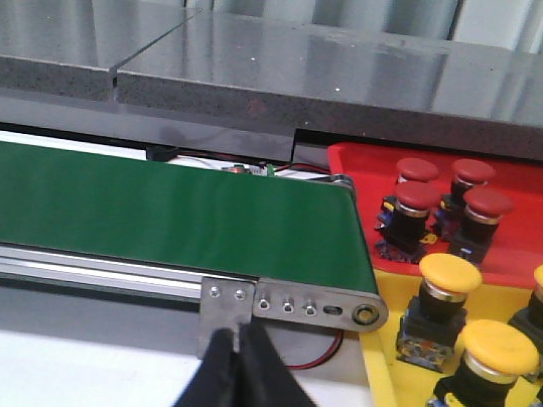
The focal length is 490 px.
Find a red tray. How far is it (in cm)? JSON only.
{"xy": [526, 239], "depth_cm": 50.8}
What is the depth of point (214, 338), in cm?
10.4
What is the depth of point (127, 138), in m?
0.64
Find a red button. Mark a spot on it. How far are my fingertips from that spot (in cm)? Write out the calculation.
Where the fingertips would meet: at (246, 366), depth ≈ 11.7 cm
Red button: at (416, 195), depth ≈ 40.1 cm
Forward = object depth - fingertip depth = 40.1 - 11.7 = 28.4 cm
Right of the fingertips ≈ 14.4 cm
Down from the fingertips ≈ -5.9 cm
Total distance = √(forward² + right² + down²) = √(28.4² + 14.4² + (-5.9)²) = 32.4 cm
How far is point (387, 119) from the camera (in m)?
0.57
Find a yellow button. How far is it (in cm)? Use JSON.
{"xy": [500, 347], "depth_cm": 27.3}
